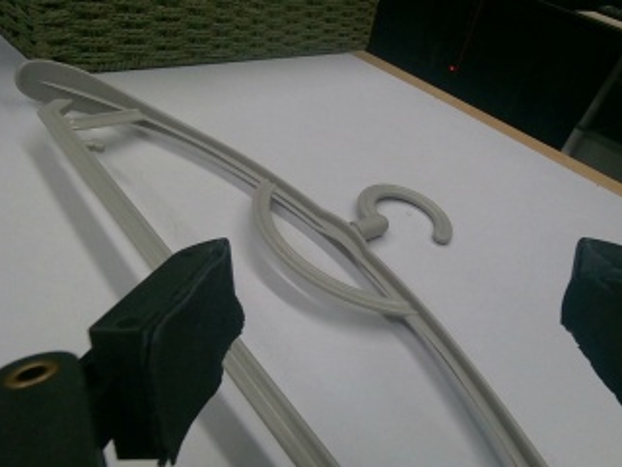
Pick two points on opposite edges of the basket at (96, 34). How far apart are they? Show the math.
True size ~ 38.0 cm
Edge pixels: (4, 35), (368, 35)
Size in the image = 368 - 4 = 364 px
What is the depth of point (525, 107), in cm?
170.0
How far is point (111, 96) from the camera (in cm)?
27.7
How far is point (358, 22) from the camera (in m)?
0.533
